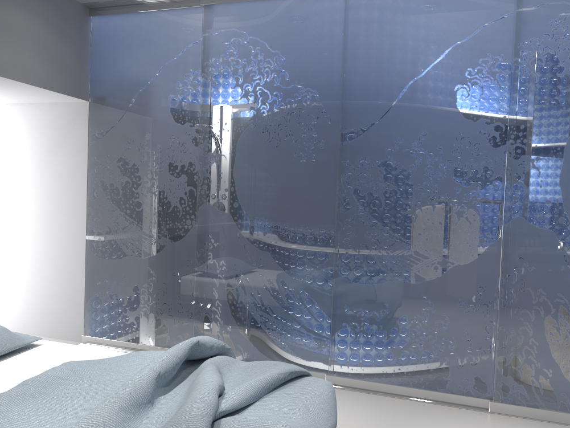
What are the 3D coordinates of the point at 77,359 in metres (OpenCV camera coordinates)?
(-1.06, 0.74, 2.57)

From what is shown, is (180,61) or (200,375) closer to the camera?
(200,375)

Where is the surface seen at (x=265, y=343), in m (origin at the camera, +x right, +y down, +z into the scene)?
(-0.14, 0.94, 3.65)

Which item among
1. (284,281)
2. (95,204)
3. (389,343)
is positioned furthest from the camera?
(95,204)

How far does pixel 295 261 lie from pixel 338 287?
35 centimetres

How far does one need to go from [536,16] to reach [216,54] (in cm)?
212

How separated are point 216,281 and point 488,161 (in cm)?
205

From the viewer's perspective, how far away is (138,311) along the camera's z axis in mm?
4010

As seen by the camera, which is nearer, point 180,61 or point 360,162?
point 360,162

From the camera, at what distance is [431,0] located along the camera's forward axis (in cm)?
320

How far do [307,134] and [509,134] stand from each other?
1289 millimetres

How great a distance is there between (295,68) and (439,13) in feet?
3.27

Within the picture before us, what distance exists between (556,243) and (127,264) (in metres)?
3.05

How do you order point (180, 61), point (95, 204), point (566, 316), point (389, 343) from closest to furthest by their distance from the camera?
point (566, 316) → point (389, 343) → point (180, 61) → point (95, 204)

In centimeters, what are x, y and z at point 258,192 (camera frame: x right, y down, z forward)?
(-19, -15, 363)

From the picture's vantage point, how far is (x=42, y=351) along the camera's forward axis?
105 inches

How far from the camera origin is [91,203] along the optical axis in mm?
4126

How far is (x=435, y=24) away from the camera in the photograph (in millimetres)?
3198

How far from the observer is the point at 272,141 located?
359 cm

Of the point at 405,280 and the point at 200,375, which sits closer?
the point at 200,375

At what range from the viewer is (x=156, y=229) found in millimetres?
3939

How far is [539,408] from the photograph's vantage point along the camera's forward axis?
3.04m

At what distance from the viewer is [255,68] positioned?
362 cm
